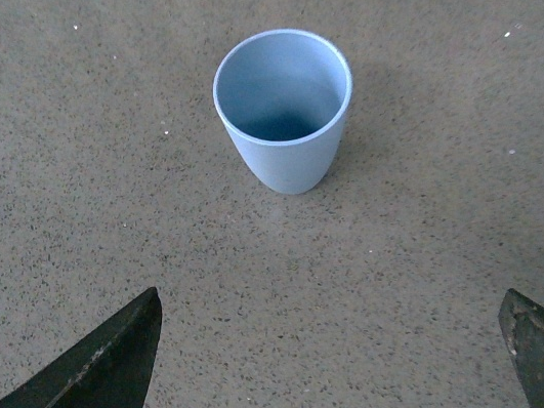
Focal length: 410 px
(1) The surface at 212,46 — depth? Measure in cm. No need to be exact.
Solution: Approx. 39 centimeters.
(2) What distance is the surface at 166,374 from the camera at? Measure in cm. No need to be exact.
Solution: Approx. 27 centimeters.
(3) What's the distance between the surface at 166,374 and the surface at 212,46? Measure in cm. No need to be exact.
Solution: Approx. 28 centimeters.
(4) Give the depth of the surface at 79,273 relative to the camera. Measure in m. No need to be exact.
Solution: Approx. 0.31 meters.
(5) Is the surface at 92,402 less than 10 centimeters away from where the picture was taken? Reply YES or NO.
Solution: YES.
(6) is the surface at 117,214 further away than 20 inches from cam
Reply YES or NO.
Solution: NO.
